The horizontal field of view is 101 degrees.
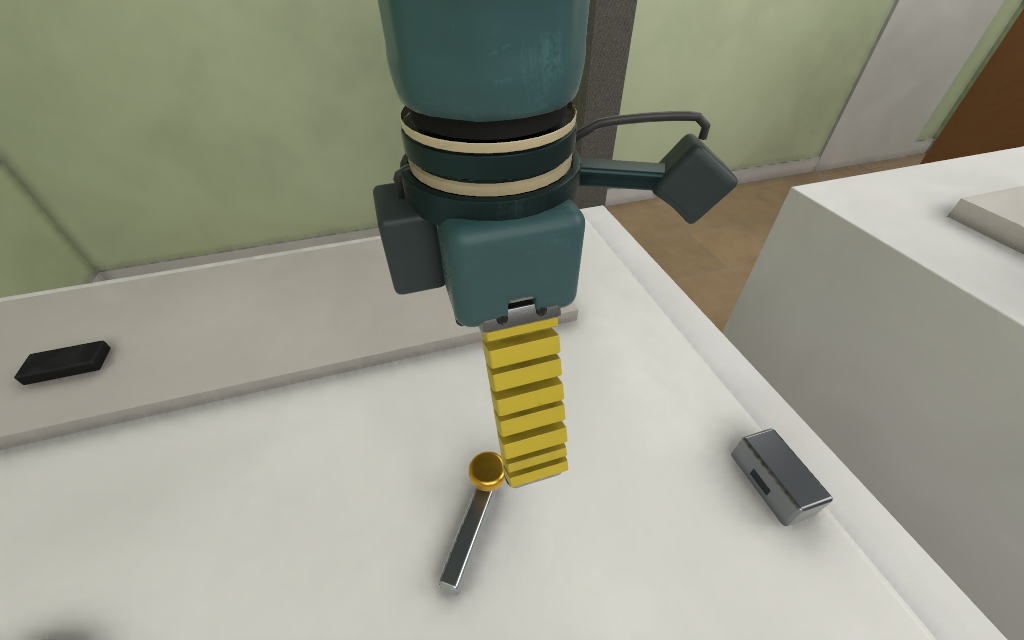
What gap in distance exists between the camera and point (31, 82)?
1.395 meters

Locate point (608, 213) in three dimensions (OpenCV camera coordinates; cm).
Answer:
(14.8, -16.4, 65.7)

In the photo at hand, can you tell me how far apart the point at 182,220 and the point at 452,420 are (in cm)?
203.0

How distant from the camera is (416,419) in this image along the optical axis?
0.370m

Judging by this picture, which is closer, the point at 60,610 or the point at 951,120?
the point at 60,610

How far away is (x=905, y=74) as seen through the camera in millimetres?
2394

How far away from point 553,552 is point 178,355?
15.08 inches

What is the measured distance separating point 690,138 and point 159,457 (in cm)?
43.7

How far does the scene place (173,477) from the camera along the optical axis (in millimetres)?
333

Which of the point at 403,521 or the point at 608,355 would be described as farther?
the point at 608,355

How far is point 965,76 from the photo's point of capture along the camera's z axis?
256.1 centimetres

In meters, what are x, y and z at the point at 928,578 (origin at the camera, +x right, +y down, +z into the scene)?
(0.289, 0.180, 0.297)

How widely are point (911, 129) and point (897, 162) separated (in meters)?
0.196

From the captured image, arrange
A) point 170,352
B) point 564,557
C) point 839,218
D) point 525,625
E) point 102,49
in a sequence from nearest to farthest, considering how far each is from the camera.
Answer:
point 525,625, point 564,557, point 170,352, point 839,218, point 102,49

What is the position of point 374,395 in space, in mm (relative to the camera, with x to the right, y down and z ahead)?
(-125, 69, 388)

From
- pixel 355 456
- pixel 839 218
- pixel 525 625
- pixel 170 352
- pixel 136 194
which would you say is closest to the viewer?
pixel 525 625

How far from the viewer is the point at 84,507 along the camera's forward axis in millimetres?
317

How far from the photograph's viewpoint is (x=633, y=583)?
0.279 metres

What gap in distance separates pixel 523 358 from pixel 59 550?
367 millimetres

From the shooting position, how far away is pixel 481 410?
376mm

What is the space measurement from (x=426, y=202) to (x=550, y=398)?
9.8 cm

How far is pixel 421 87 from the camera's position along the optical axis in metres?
0.124
